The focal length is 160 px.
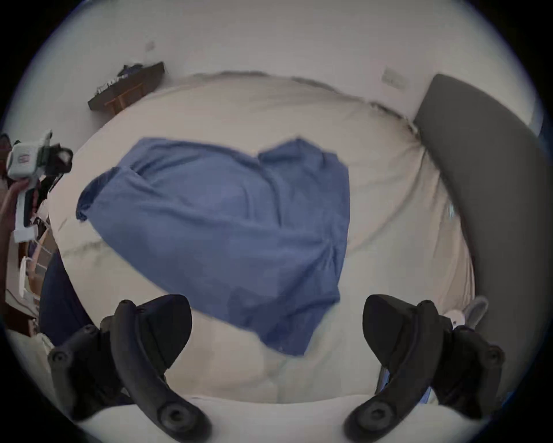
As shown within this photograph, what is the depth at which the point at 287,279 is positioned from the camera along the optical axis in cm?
23.4

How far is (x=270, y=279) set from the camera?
23.3 centimetres

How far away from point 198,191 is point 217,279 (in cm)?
18.0

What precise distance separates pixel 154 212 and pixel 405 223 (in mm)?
565

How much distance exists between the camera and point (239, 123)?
18.01 inches

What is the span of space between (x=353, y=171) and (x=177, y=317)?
17.75 inches

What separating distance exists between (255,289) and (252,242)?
7.6 centimetres

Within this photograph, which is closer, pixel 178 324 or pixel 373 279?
pixel 178 324

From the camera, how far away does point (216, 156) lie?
365mm

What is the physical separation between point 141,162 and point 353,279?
588mm

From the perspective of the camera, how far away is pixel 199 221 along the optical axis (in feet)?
0.885

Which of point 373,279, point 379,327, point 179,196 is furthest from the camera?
point 179,196

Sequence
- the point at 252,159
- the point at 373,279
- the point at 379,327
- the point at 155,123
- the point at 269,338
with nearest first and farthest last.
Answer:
1. the point at 379,327
2. the point at 269,338
3. the point at 373,279
4. the point at 252,159
5. the point at 155,123

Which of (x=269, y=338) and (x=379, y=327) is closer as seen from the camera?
(x=379, y=327)

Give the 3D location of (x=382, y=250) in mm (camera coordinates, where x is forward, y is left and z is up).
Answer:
(280, -212, -58)

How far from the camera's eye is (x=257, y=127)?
45.1 centimetres

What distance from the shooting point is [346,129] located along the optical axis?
522mm

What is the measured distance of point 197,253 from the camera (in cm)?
24.2

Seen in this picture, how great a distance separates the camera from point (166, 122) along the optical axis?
465 millimetres

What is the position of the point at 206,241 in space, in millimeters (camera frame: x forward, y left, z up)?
(254, 115, -32)

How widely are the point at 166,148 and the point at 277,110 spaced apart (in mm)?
418

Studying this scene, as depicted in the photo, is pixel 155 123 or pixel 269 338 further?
pixel 155 123

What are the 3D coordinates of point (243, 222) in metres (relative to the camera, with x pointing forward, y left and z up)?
(0.278, 0.056, -0.001)
